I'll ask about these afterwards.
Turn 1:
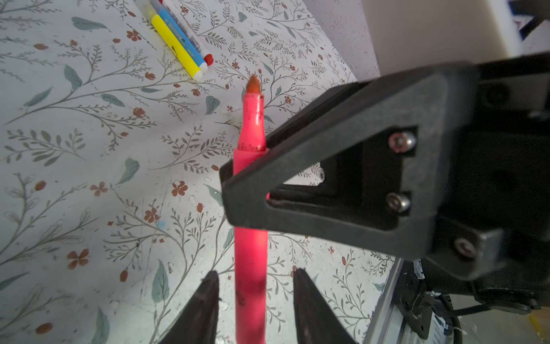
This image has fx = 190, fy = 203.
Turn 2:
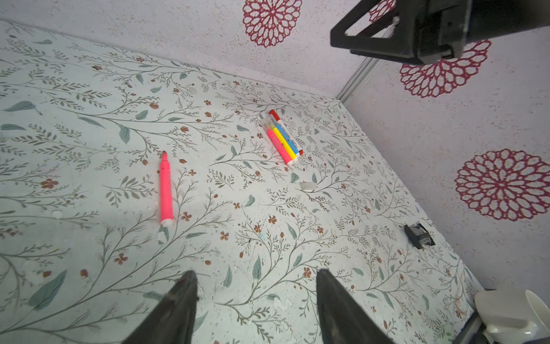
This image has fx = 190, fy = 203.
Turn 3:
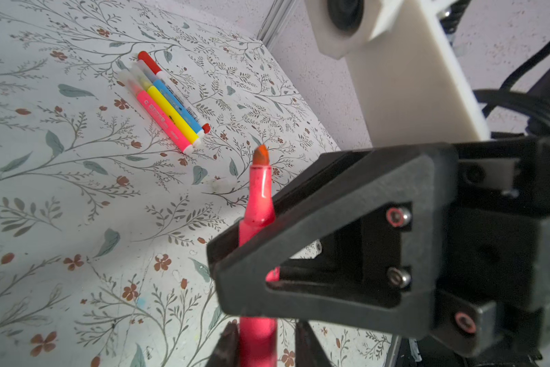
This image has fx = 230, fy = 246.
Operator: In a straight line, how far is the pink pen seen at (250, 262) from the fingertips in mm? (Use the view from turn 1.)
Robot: 16 mm
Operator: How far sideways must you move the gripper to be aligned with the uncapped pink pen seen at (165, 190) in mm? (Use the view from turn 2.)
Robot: 133 mm left
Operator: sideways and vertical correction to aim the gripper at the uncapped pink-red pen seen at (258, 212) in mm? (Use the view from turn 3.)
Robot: 4 mm left / 46 mm up
